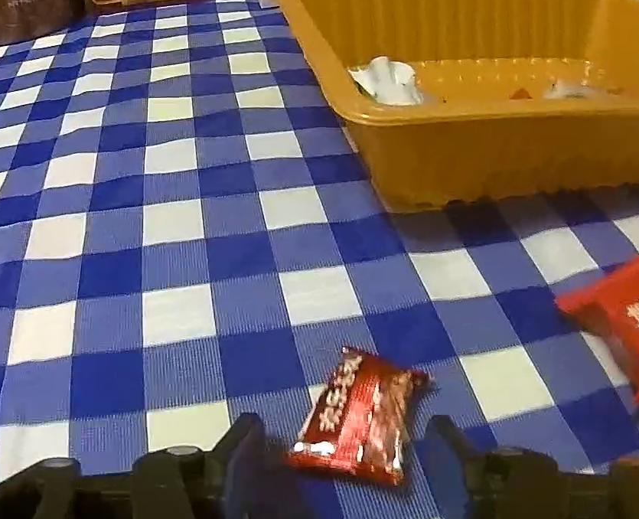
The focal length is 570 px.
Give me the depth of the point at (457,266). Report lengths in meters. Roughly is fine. Its depth is about 0.23 meters.
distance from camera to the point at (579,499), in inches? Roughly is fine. It's 3 inches away.
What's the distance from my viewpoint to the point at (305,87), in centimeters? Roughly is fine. Approximately 35 centimeters.
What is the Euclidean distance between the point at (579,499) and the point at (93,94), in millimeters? Roughly 359 millimeters in a straight line.
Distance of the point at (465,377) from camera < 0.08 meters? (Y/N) N.
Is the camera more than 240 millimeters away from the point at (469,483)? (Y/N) N.
